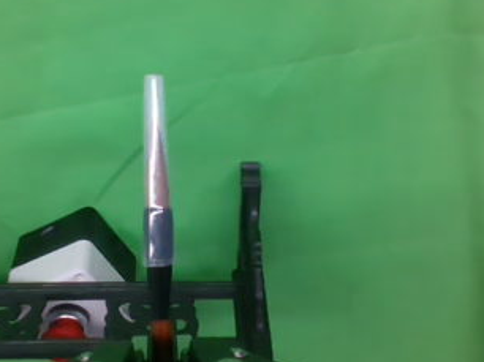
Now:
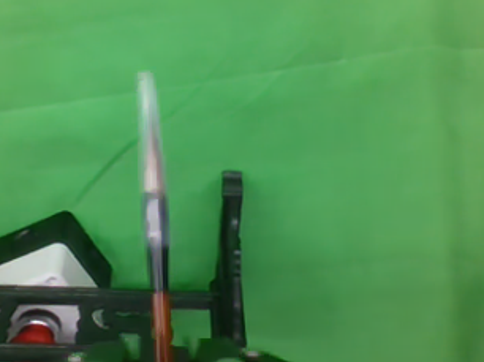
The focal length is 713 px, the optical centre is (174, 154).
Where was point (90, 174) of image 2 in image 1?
[111, 171]
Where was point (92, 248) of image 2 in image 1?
[117, 242]
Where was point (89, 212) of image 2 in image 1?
[112, 207]
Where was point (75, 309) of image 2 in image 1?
[102, 303]
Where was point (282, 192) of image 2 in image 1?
[300, 180]
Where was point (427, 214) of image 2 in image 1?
[446, 195]
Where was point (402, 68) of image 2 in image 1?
[416, 56]
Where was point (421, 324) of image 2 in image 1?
[443, 301]
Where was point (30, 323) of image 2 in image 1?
[60, 317]
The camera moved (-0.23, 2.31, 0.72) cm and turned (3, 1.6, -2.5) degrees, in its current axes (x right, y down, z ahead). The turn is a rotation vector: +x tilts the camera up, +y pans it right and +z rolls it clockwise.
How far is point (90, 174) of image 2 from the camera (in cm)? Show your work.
In image 1: (111, 171)
Lens distortion: small
Without the rotation = (111, 171) rotated by (-3, -1.6, 2.5) degrees = (89, 205)
Parallax in y = 205 − 174 = 31 px
Pixels from centre = 205 − 154 = 51 px
Depth = (focal length × move down − pixels from centre × move ahead) ÷ parallax = (713 × 2.31 − 51 × 0.72) ÷ 31 = (1647.03 − 36.72) ÷ 31 = 1610.31 ÷ 31 = 51.9 cm
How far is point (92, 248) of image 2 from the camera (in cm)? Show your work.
In image 1: (117, 242)
Lens distortion: small
Without the rotation = (117, 242) rotated by (-3, -1.6, 2.5) degrees = (92, 277)
Parallax in y = 277 − 248 = 29 px
Pixels from centre = 277 − 154 = 123 px
Depth = (focal length × move down − pixels from centre × move ahead) ÷ parallax = (713 × 2.31 − 123 × 0.72) ÷ 29 = (1647.03 − 88.56) ÷ 29 = 1558.47 ÷ 29 = 53.7 cm
